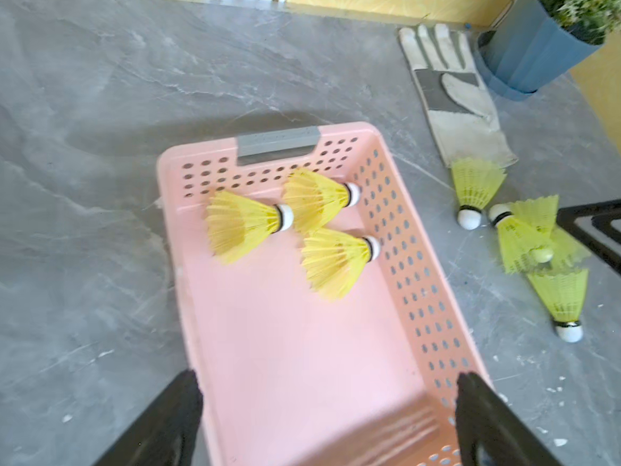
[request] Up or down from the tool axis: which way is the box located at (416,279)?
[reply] It's down.
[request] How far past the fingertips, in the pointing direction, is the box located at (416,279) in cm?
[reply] Roughly 20.6cm.
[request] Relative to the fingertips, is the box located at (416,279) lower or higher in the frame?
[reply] In the frame, the box located at (416,279) appears higher than the fingertips.
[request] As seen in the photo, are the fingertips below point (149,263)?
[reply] Yes.
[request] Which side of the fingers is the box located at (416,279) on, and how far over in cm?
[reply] Approximately 9.1cm right.
